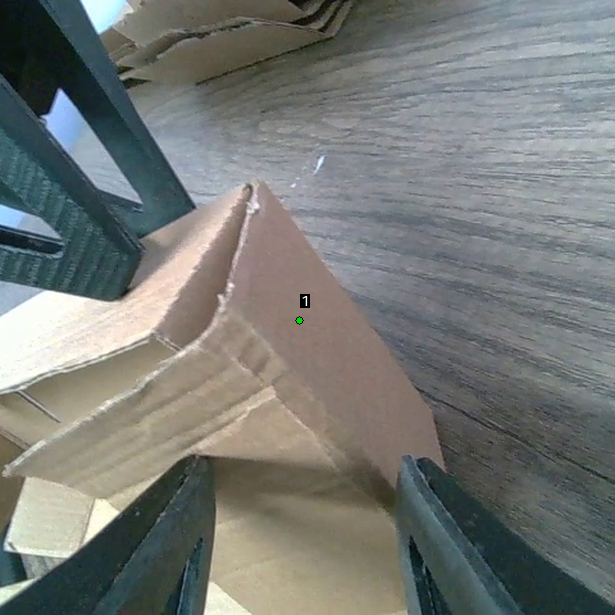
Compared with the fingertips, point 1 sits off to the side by 0.001 m to the left.
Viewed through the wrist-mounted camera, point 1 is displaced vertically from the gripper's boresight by 0.029 m up.
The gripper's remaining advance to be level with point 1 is 0.013 m.
